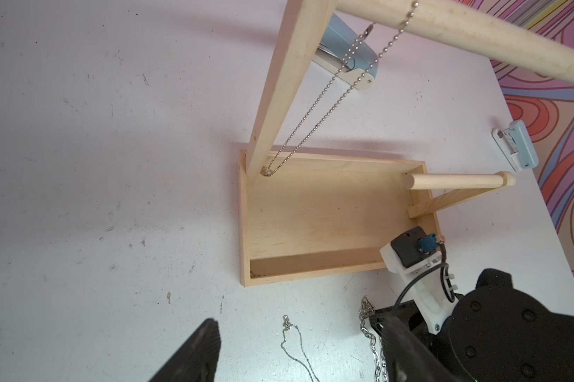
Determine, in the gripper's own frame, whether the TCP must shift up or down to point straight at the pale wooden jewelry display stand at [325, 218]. down
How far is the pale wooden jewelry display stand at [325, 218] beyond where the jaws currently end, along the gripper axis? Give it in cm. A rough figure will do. 23 cm
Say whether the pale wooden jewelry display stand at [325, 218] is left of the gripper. no
